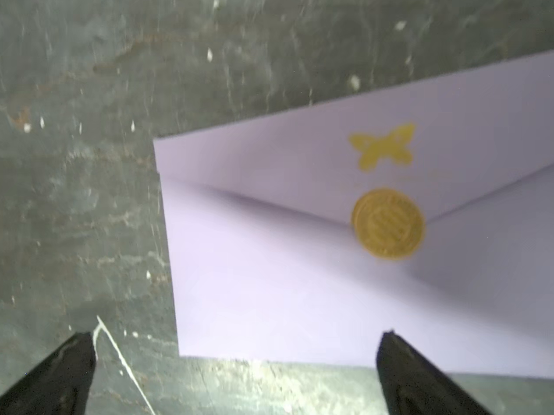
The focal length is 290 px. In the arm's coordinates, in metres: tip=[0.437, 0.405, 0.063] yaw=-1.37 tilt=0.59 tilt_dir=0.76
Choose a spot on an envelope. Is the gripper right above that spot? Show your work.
Envelope: pixel (528, 150)
Where the gripper would land: (275, 296)
Offset right in the image ≈ 0.095 m
Offset up in the image ≈ 0.062 m
Image right, in the arm's axes = (cos(yaw), sin(yaw)) = (cos(-1.37), sin(-1.37)) = (0.199, -0.980)
Image up, in the arm's axes = (-sin(yaw), cos(yaw)) = (0.980, 0.199)
Move = offset right · image right + offset up · image up = 0.095 · (0.199, -0.980) + 0.062 · (0.980, 0.199) = (0.080, -0.081) m
New position = tip + move = (0.437, 0.405) + (0.080, -0.081) = (0.517, 0.324) m
Distance to move = √(0.080² + (-0.081)²) = 0.114 m
Lined up (within 0.02 m)? 0.114 ≥ 0.02, so no
